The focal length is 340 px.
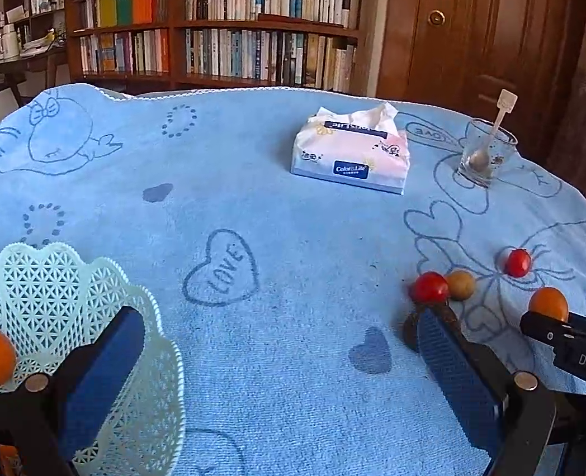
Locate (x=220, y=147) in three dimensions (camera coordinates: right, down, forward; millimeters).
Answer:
(-91, -113, 411)

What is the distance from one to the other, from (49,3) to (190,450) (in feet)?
8.506

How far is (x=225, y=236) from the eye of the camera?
29.4 cm

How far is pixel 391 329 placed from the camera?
0.786 ft

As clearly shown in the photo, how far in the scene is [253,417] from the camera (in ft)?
0.598

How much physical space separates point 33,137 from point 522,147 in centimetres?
162.6

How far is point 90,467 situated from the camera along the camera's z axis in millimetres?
132

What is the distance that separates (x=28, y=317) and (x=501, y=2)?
5.213ft

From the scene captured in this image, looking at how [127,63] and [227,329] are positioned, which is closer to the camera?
[227,329]

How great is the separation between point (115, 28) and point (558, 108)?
6.971 ft

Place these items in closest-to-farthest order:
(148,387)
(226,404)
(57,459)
(57,459), (148,387), (226,404)

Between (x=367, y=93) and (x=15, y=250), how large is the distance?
4.717 ft

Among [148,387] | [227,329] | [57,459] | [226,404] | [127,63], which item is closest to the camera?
[57,459]

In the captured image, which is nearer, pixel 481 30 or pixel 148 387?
pixel 148 387

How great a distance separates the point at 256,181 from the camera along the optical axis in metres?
0.361

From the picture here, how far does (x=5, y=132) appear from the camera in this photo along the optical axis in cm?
27.4

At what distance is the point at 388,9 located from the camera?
112.4 centimetres

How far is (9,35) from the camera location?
1.418 m

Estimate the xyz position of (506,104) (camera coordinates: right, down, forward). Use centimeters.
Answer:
(31.2, -18.6, 40.2)

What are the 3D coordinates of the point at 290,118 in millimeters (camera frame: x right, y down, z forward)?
(-3, -171, 472)

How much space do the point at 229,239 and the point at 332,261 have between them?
0.293 feet

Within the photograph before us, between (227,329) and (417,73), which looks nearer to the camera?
(227,329)

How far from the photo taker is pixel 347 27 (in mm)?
1074
